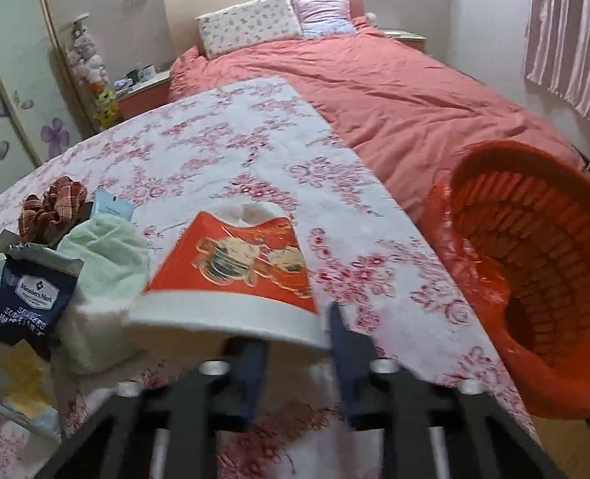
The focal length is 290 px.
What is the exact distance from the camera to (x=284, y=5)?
4.898 ft

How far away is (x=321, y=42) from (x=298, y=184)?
1.784 metres

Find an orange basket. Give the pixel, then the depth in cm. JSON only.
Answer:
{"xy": [549, 274], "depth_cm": 27.2}

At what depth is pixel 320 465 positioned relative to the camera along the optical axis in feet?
0.296

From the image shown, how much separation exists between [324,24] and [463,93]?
4.097 feet

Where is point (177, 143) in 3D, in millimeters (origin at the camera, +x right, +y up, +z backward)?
(-123, 101, -273)

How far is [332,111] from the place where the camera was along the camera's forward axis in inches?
32.50

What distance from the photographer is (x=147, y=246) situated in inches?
7.10

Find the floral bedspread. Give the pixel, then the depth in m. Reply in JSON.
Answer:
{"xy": [217, 143], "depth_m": 0.260}

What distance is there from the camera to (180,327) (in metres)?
0.091

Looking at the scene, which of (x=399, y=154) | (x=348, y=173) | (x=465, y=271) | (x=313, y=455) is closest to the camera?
(x=313, y=455)

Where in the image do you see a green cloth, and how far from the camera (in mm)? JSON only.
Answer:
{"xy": [107, 255], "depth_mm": 151}

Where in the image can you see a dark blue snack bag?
(32, 297)

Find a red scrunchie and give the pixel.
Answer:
(53, 208)

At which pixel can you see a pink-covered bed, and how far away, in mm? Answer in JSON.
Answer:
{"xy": [395, 91], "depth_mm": 915}

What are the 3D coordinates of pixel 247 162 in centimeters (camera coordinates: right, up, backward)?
(-3.9, 6.3, -23.0)

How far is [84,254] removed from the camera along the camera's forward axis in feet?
0.464

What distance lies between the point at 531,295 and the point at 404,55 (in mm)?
1452

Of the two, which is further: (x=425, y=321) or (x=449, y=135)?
(x=449, y=135)

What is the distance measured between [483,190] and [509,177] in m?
0.038

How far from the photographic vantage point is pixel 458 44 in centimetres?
203.9

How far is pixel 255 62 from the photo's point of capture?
1.323m

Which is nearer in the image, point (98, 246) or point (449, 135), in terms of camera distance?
point (98, 246)
